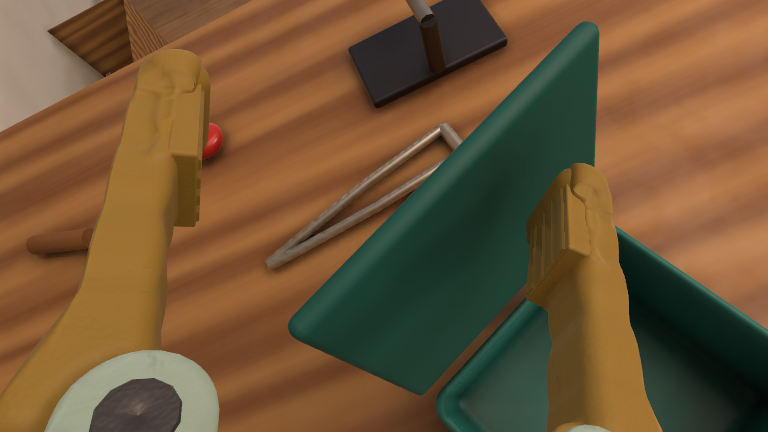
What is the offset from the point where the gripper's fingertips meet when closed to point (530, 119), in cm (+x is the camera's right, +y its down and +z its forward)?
(4.4, -1.0, 0.2)

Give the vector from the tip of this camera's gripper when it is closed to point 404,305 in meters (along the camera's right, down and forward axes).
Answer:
(0.006, 0.050, 0.016)

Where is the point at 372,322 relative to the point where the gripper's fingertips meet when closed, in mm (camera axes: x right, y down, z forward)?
(-4, 53, 8)

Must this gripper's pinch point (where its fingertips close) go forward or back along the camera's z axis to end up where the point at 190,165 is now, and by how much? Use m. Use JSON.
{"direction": "back", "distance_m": 0.041}

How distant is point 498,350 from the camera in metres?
0.264

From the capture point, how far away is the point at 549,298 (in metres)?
0.115

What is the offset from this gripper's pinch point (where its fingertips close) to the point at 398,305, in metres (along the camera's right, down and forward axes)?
(0.004, 0.049, 0.013)

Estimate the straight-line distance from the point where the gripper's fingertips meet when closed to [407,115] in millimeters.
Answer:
240

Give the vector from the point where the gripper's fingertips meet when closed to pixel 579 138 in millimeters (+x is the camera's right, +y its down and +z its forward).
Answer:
(73, -10, 33)

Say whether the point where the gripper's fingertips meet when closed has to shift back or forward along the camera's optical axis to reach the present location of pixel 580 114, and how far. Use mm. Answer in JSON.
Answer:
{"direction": "forward", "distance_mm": 22}

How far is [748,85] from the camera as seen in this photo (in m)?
0.305

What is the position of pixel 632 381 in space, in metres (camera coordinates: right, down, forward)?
(0.046, 0.030, 0.082)

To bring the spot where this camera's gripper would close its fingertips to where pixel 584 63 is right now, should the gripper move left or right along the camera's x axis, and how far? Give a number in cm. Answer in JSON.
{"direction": "right", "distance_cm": 6.2}

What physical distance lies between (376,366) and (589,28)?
0.131 metres

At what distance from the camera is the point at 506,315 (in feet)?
0.951

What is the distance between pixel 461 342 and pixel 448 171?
0.357ft

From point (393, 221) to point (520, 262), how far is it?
9.6 centimetres

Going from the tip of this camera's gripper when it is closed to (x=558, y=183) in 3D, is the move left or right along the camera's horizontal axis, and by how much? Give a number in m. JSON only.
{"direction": "right", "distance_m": 0.051}

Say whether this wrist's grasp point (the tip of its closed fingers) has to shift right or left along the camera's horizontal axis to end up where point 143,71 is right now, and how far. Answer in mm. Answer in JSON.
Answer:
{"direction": "left", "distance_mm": 58}

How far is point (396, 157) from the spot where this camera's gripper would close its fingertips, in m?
0.211
